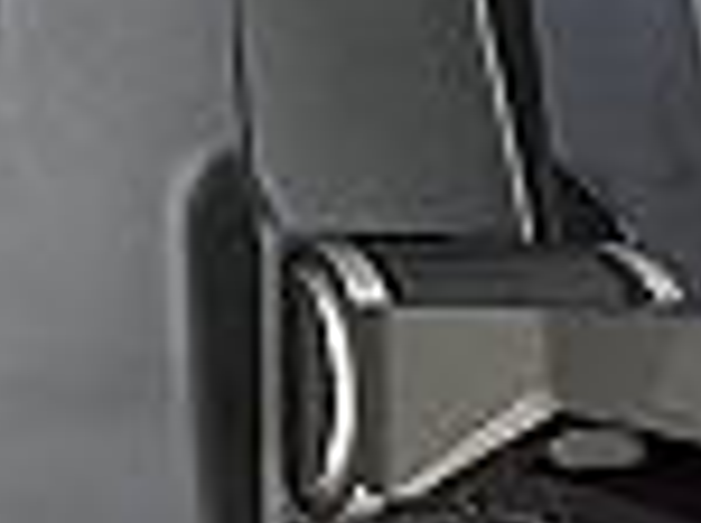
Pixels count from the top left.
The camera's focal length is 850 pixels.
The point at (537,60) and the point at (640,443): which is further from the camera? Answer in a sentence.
Seen from the camera, of the point at (537,60) and the point at (640,443) the further one is the point at (537,60).

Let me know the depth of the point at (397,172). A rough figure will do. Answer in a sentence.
The camera sees the point at (397,172) at a depth of 512 mm.

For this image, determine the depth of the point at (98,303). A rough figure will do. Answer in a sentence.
The distance between the camera and the point at (98,303) comes out to 390 mm.

